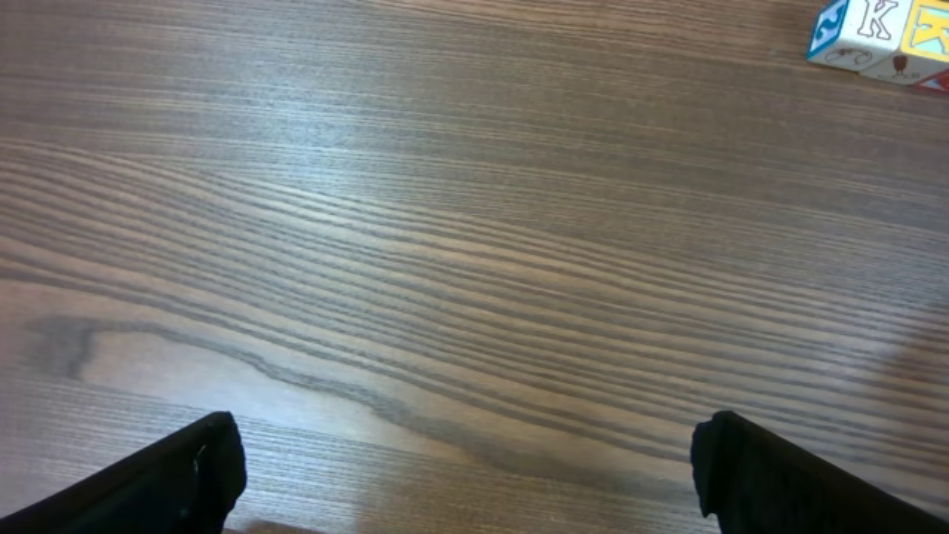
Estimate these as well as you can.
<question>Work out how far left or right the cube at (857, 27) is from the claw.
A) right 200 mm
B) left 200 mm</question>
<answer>A</answer>
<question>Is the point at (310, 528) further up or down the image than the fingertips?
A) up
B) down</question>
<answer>B</answer>
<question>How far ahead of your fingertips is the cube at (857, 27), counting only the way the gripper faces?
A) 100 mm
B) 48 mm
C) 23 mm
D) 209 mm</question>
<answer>D</answer>
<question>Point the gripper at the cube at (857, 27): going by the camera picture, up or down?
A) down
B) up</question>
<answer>B</answer>
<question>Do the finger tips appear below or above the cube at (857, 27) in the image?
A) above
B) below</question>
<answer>B</answer>
